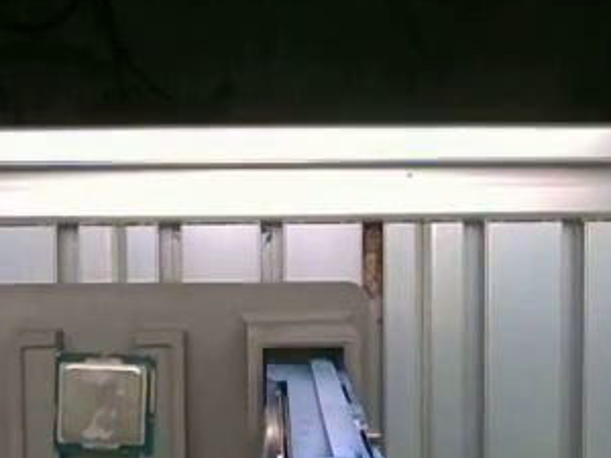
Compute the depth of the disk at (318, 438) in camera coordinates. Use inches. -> ~7.1 in
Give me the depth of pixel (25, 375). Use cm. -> ~29.4 cm
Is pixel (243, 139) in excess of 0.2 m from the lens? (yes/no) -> Yes
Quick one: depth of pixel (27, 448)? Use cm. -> ~29.5 cm
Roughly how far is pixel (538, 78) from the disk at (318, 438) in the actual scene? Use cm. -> ~106.6 cm
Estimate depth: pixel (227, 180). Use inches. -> ~12.4 in
